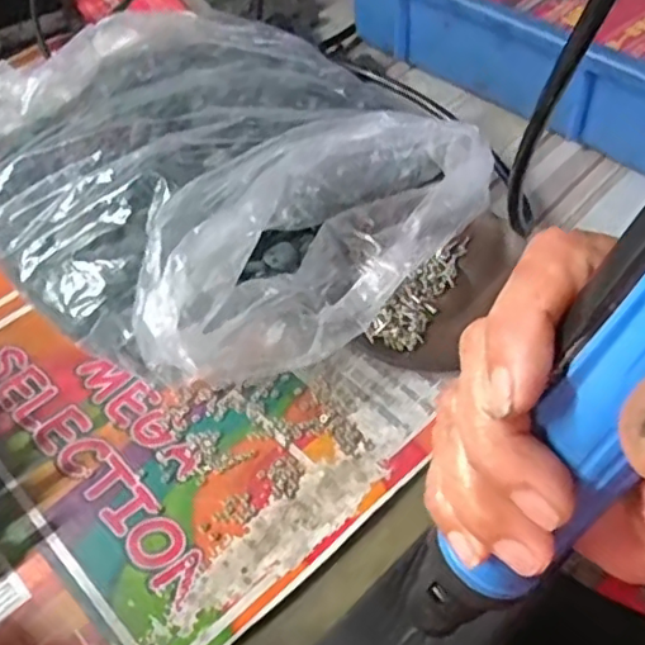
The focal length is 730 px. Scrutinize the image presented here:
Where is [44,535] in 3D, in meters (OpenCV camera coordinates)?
(-0.123, 0.095, 0.327)

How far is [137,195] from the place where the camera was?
15.45 inches

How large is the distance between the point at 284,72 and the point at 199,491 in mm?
269

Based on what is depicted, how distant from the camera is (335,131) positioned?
40.4 centimetres

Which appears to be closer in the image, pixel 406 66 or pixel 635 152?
pixel 635 152

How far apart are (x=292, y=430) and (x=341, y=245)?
107 millimetres

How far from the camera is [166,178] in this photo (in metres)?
0.39

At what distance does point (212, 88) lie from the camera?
44.1 cm

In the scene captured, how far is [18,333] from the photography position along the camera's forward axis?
40.1 cm

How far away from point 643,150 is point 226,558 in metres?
0.35

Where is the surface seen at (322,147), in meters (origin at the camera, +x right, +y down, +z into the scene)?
(0.000, -0.099, 0.409)

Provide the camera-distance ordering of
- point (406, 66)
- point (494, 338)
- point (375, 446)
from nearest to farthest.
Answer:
point (494, 338)
point (375, 446)
point (406, 66)

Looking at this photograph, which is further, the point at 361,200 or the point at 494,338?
the point at 361,200

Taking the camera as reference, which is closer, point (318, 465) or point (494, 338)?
point (494, 338)

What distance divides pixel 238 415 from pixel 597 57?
0.29 meters

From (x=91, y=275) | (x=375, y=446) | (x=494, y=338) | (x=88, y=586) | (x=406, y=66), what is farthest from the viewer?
(x=406, y=66)

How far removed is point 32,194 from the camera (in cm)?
41.7

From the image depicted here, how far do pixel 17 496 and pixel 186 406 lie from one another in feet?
0.28

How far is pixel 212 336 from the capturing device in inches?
13.58

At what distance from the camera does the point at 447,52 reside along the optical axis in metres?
0.52

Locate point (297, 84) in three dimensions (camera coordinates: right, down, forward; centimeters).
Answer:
(-1.6, -15.0, 45.8)

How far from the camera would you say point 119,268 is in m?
0.38

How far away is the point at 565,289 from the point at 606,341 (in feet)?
0.05
